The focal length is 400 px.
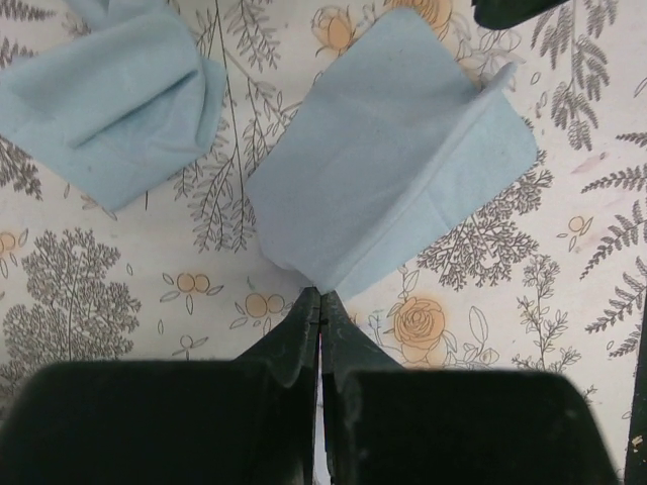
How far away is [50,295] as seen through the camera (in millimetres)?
197

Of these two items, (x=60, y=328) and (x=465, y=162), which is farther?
(x=60, y=328)

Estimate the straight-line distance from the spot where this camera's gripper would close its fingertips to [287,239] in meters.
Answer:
0.035

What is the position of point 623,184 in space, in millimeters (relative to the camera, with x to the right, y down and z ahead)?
(143, -30, 186)

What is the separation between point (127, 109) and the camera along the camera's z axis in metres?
0.170

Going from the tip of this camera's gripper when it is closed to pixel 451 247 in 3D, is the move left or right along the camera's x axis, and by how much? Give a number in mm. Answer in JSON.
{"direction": "right", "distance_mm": 64}

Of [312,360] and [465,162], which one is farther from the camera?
[465,162]

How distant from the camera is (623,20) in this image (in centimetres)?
17.3

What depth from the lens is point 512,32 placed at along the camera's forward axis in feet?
0.570

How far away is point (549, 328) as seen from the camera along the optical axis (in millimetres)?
200

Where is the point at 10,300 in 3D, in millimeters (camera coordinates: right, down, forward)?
(-160, 28, 198)

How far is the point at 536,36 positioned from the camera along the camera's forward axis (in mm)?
174

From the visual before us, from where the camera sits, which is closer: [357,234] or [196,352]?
[357,234]

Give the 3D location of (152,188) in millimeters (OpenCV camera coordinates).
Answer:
(-82, -28, 187)

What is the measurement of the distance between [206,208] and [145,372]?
0.164 meters

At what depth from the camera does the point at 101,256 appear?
193mm

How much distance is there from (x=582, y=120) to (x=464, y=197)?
0.211ft

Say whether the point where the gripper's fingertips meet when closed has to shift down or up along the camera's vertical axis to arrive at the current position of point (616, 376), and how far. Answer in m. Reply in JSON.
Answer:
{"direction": "down", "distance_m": 0.049}

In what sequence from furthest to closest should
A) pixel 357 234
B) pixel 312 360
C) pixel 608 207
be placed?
pixel 608 207 → pixel 357 234 → pixel 312 360

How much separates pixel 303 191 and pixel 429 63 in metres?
0.080

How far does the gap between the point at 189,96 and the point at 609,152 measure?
7.60 inches

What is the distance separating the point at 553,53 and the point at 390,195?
0.099m

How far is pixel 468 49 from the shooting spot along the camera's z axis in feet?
0.574

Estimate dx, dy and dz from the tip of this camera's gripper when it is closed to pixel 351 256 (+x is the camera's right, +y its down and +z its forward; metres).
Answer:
(0.012, -0.015, 0.005)

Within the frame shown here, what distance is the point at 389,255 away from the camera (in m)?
0.188

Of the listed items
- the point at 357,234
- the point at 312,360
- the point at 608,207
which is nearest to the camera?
the point at 312,360

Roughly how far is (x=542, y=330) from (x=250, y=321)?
0.490 ft
